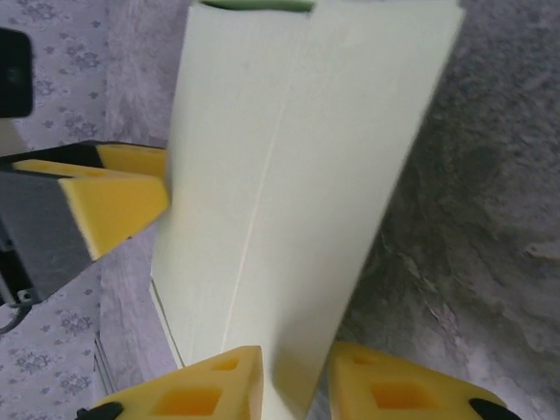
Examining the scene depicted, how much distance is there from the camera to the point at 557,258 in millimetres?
82

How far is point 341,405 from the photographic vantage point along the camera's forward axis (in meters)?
0.072

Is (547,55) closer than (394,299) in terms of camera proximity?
Yes

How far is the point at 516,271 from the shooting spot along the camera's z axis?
8.9 centimetres

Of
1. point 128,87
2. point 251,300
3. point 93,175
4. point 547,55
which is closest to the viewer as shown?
point 547,55

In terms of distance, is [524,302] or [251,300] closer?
[524,302]

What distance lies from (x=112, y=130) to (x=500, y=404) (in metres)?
0.591

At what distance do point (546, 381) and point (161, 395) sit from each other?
0.085 m

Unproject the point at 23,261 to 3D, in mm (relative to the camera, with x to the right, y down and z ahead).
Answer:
(-107, 22, 159)

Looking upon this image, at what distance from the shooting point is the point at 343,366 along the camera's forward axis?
76 millimetres

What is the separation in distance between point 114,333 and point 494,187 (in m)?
0.559

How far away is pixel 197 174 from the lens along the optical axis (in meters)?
0.153

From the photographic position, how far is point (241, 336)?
124mm

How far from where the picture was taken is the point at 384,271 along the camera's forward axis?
0.408ft

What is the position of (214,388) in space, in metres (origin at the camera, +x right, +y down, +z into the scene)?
(-0.012, 0.034, 0.071)

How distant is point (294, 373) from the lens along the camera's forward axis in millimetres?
99

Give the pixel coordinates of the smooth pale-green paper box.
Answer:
(299, 131)

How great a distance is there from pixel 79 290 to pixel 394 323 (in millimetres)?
693
